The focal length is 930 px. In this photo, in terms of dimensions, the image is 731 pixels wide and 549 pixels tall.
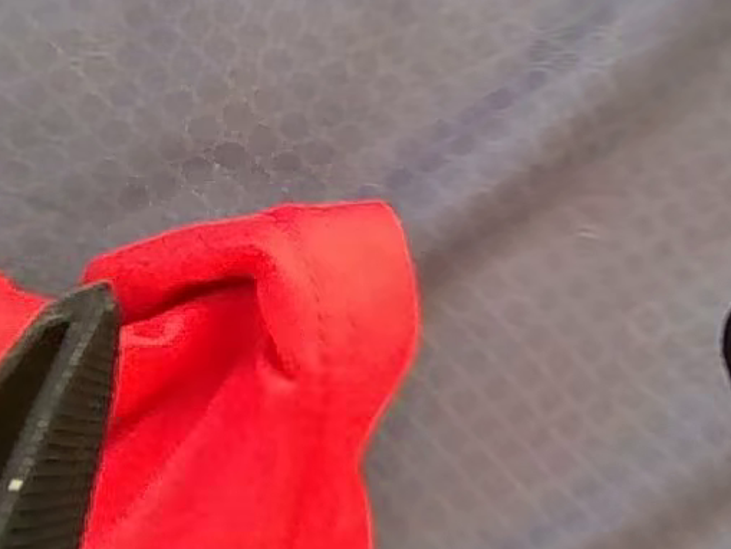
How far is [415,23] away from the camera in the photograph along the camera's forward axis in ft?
0.764

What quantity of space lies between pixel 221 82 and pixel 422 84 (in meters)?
0.049

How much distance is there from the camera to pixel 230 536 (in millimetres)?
180

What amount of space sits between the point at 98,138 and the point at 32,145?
0.015m

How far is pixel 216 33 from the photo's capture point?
228 millimetres

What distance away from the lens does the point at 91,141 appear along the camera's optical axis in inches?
8.74

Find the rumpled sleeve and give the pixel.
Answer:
[273, 441]

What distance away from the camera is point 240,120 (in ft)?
0.746

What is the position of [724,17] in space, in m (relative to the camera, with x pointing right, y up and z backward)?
(0.088, 0.063, -0.231)

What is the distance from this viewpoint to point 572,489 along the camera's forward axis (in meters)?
0.225

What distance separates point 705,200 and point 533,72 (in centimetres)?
5.3

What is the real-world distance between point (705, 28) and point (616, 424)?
0.327 feet

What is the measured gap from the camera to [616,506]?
0.739ft

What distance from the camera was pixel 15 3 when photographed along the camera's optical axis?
222mm

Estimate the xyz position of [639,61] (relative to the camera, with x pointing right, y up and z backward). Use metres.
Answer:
(0.067, 0.052, -0.231)
